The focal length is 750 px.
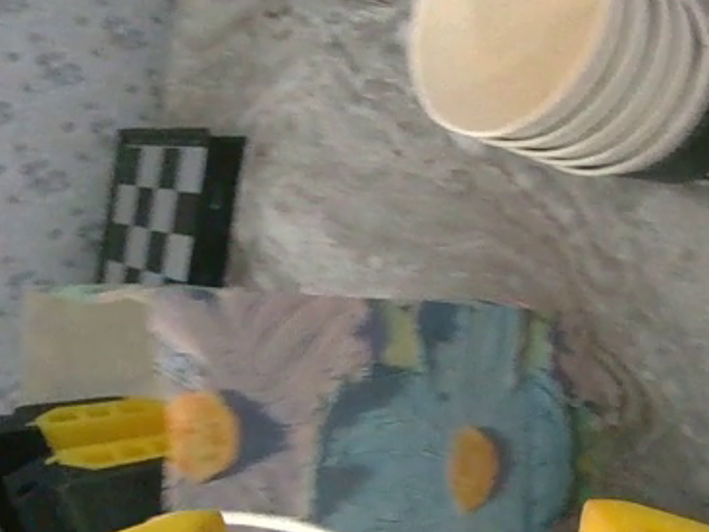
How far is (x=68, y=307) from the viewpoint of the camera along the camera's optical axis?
31.0 cm

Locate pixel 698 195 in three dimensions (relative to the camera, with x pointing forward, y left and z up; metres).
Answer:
(0.380, -0.179, 0.036)

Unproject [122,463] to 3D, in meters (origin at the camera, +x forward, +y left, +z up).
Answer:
(0.239, 0.072, -0.062)

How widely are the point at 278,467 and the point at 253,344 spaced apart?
0.136ft

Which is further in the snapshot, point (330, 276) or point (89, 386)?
point (330, 276)

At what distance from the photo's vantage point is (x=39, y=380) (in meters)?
0.318

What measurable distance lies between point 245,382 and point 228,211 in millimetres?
463

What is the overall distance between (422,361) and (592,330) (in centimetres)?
14.6

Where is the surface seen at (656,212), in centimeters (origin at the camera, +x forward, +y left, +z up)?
(39.7, -16.3, 2.9)

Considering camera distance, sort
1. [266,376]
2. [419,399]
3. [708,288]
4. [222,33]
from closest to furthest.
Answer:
[266,376] → [419,399] → [708,288] → [222,33]

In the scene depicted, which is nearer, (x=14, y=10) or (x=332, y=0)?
(x=332, y=0)

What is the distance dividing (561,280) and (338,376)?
0.674 feet

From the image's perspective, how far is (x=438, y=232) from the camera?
0.513m

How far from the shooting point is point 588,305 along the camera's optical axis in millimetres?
422

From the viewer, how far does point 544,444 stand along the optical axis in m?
0.380

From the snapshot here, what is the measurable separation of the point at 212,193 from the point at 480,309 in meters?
0.387

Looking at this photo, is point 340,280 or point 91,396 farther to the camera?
point 340,280

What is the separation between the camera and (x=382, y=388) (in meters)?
0.296

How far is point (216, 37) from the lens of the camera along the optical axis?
760 mm

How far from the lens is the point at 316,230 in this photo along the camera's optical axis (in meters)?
0.612

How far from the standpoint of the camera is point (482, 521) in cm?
33.5

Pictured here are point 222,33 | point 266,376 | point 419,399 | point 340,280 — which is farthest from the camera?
point 222,33

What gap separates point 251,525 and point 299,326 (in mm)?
69
